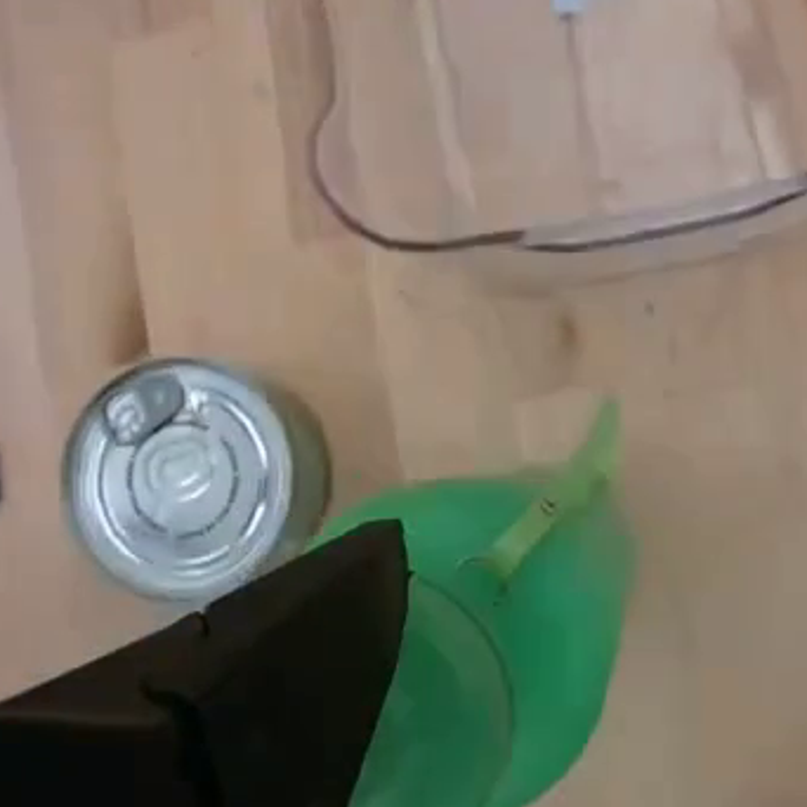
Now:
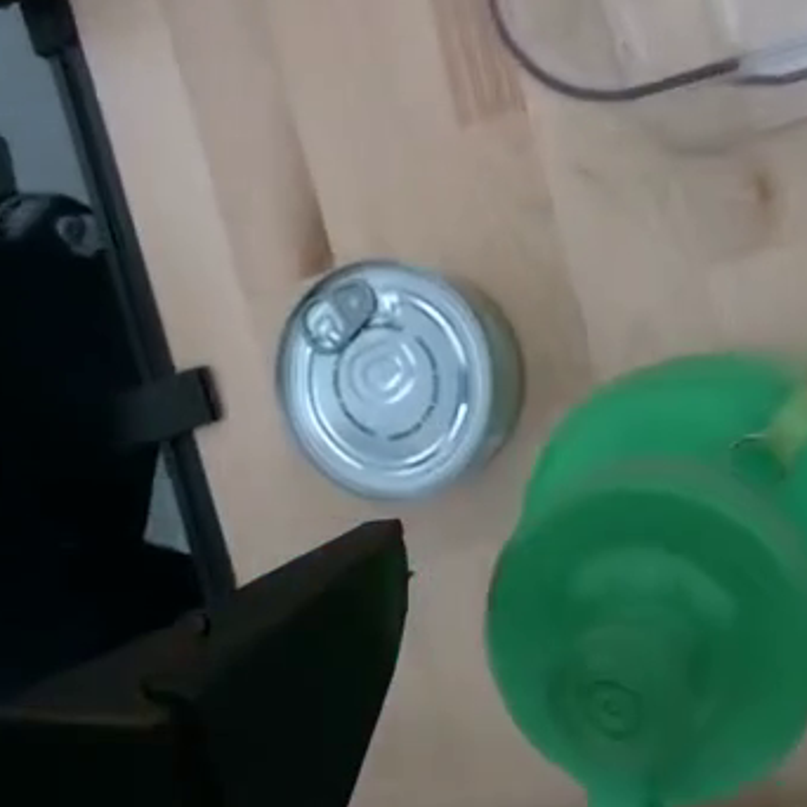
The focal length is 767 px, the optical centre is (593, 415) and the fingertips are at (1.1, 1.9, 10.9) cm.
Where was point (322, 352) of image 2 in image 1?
[118, 443]
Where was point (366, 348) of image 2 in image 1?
[167, 443]
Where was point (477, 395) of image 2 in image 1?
[276, 500]
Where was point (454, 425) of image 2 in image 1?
[248, 529]
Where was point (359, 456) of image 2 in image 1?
[143, 553]
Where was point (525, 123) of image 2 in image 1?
[357, 248]
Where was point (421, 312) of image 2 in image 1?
[229, 413]
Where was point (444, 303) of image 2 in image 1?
[254, 407]
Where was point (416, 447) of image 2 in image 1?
[206, 547]
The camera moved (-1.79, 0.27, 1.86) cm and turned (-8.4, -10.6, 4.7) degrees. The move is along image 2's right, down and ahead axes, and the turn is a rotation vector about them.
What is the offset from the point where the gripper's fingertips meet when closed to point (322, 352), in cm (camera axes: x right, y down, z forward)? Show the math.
Same point in image 1: (118, 443)
Lens distortion: small, but the parallax is too slight for a reliable depth
Depth ≈ 26.4 cm
Right of the camera = (x - centre x) * depth / focal length = (322 - 593) * 26.4 / 767 = -9.3 cm
Down from the camera = (y - centre y) * depth / focal length = (352 - 415) * 26.4 / 767 = -2.2 cm
From the fingertips = (right, down, depth) - fingertips = (-9.3, -2.2, 26.4) - (1.1, 1.9, 10.9) = (-10.4, -4.1, 15.5) cm
Is that point where the fingertips would close? no
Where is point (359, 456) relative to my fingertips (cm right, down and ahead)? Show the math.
Same point in image 1: (143, 553)
Lens distortion: small, but the parallax is too slight for a reliable depth
Depth ≈ 26.4 cm
Right of the camera = (x - centre x) * depth / focal length = (359 - 593) * 26.4 / 767 = -8.1 cm
Down from the camera = (y - centre y) * depth / focal length = (456 - 415) * 26.4 / 767 = 1.4 cm
From the fingertips = (right, down, depth) - fingertips = (-8.1, 1.4, 26.4) - (1.1, 1.9, 10.9) = (-9.2, -0.5, 15.5) cm
Is that point where the fingertips would close? no
